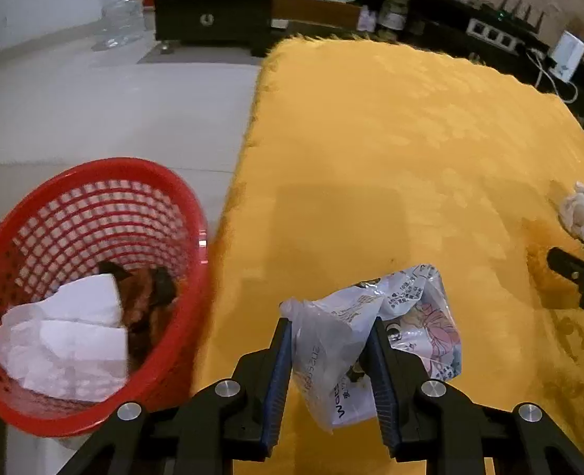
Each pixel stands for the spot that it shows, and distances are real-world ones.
Prompt: Distance of pixel (196, 129) relative to pixel (324, 232)? Answer in a sentence.
Response: The distance is about 81.8 cm.

Prompt: Find the yellow tablecloth. Give the pixel, then the depth in centimetres.
Response: (406, 152), 28.8 cm

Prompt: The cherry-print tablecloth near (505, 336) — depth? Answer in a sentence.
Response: I don't see the cherry-print tablecloth anywhere in the frame.

